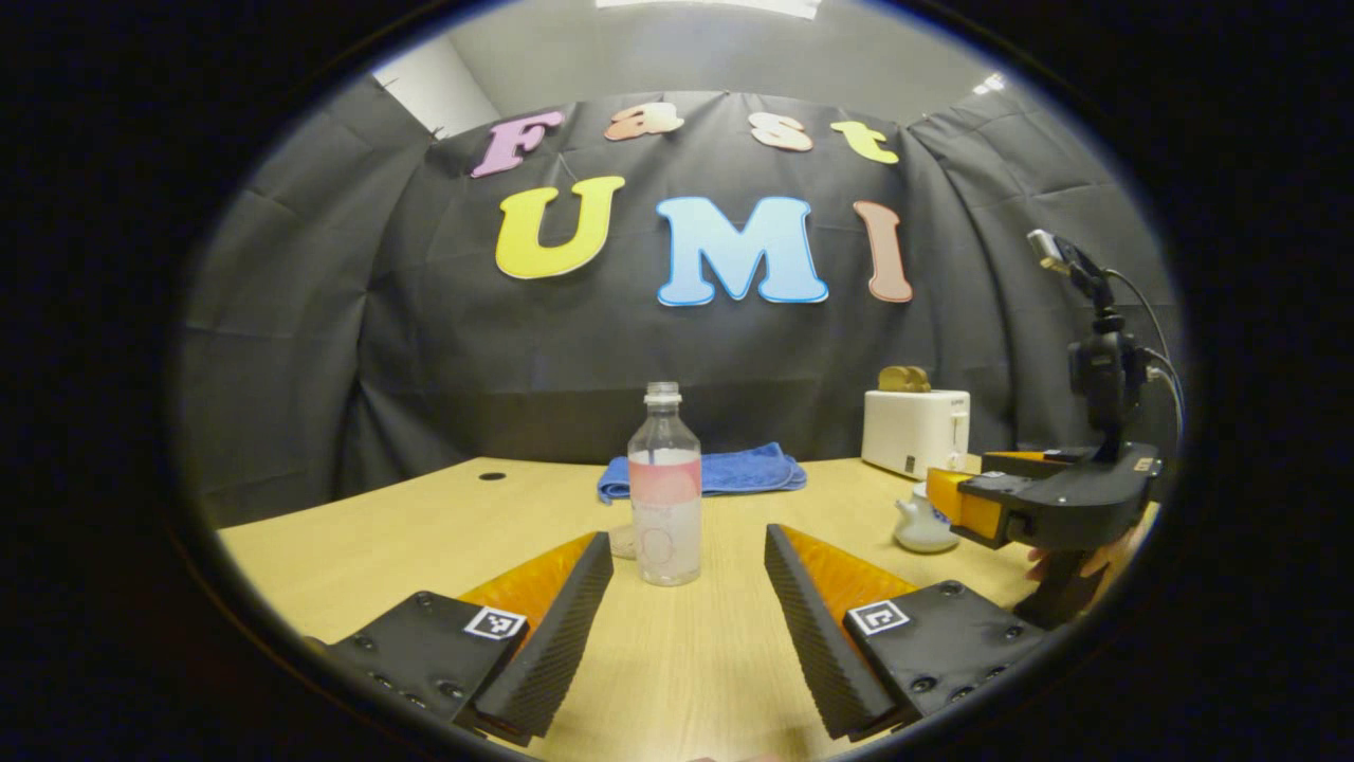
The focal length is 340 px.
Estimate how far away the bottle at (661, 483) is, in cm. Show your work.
Real size ~ 5.7 cm
Opposite edges: (631, 485), (700, 482)
Size in the image = sqrt((700 - 631)**2 + (485 - 482)**2) = 69 px
Distance from the camera = focal length * real size / size in the image = 340 * 5.7 / 69 = 28.1 cm
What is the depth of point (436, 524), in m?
0.353
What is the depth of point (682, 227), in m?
0.715
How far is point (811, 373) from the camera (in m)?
0.696
